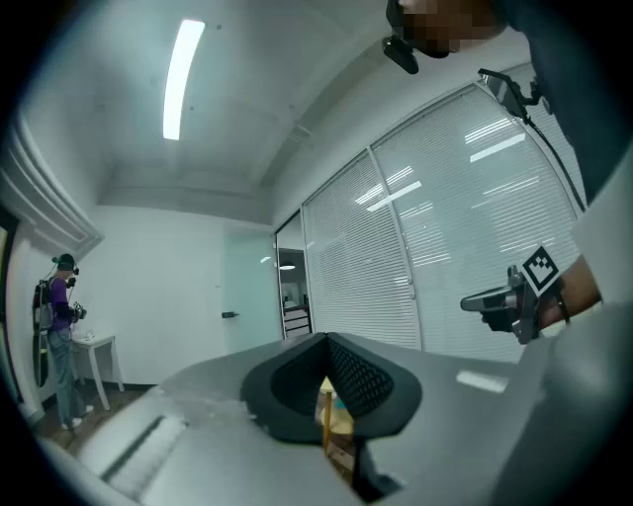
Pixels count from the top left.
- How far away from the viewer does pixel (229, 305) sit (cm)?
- 183.0 cm
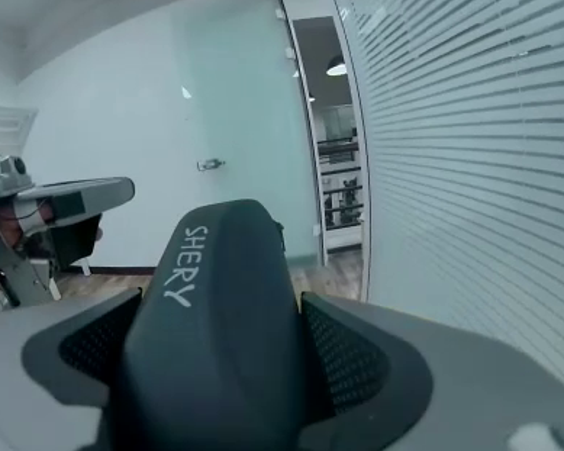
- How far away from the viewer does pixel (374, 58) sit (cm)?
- 55.3 cm
